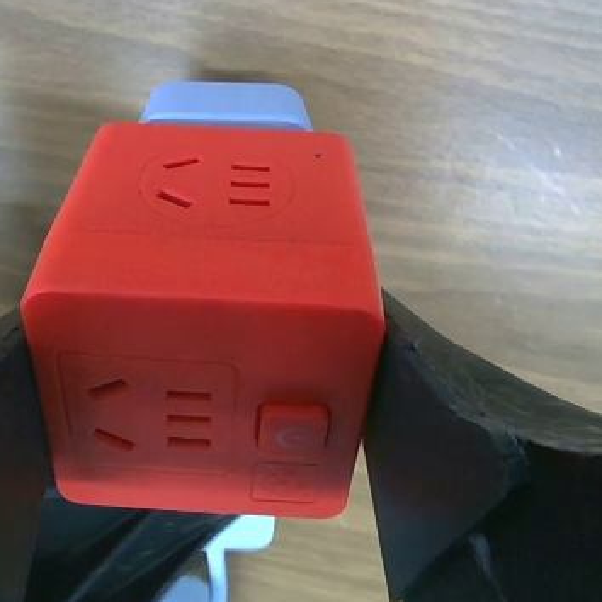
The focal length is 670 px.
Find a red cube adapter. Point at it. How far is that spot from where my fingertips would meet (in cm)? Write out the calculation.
Where the fingertips would meet: at (210, 299), depth ≈ 14.9 cm
Red cube adapter: at (203, 305), depth ≈ 10.5 cm
Forward = object depth - fingertip depth = 10.5 - 14.9 = -4.4 cm
Right of the fingertips ≈ 0.0 cm
Down from the fingertips ≈ -0.5 cm
Straight-line distance = √(forward² + right² + down²) = √((-4.4)² + 0.0² + (-0.5)²) = 4.4 cm
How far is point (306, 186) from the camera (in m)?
0.13
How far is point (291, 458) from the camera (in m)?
0.12
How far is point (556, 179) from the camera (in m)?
0.20
